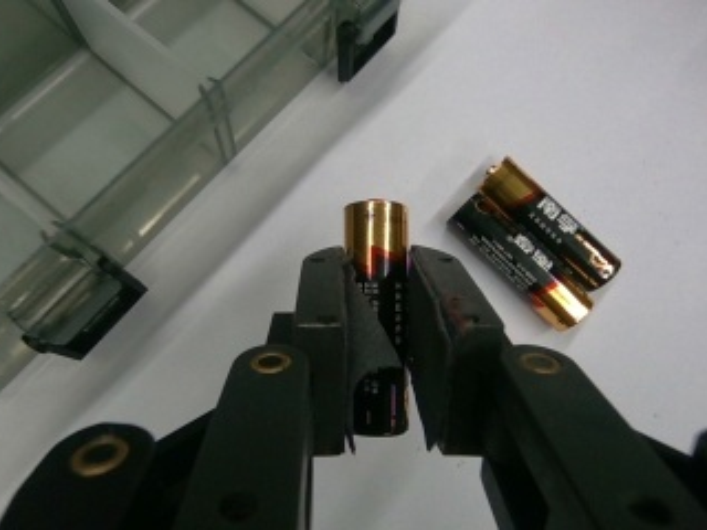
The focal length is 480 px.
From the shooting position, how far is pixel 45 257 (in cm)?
9.7

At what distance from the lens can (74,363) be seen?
0.129m

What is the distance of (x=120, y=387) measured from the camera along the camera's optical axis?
130mm

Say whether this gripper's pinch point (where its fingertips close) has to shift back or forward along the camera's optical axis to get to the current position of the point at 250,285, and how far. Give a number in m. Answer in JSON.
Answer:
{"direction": "forward", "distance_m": 0.029}

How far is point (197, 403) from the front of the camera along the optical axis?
0.132m

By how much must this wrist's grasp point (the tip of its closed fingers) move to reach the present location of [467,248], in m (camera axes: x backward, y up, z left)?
(-0.042, 0.012, -0.032)

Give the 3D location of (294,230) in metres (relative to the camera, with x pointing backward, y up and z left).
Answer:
(-0.148, 0.011, 0.018)

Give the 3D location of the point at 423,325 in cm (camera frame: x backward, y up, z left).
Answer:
(-8.1, -1.0, -1.1)

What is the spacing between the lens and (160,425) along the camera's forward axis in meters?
0.129

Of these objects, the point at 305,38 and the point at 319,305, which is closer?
the point at 319,305

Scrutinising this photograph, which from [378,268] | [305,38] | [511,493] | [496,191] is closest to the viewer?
[511,493]

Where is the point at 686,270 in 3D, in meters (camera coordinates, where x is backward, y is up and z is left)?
(-0.165, -0.002, -0.111)

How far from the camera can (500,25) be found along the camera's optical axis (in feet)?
0.583

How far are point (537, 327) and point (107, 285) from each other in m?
0.125

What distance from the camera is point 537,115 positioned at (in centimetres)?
17.1

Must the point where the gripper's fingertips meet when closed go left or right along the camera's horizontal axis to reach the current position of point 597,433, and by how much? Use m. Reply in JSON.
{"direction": "right", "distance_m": 0.024}

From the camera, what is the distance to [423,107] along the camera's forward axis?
0.541 ft

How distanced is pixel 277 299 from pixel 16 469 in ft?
0.271

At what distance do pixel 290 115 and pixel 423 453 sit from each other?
0.113 meters

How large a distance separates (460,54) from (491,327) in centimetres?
13.4

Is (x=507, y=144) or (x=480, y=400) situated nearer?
(x=480, y=400)

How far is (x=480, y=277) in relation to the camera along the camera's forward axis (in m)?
0.153

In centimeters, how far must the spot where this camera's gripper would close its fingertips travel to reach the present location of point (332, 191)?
5.1

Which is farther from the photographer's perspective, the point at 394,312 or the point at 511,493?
the point at 394,312

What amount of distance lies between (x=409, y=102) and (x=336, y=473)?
0.120 metres

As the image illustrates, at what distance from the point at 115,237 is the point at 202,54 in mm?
76

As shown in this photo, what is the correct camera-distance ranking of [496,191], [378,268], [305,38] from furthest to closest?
[496,191], [305,38], [378,268]
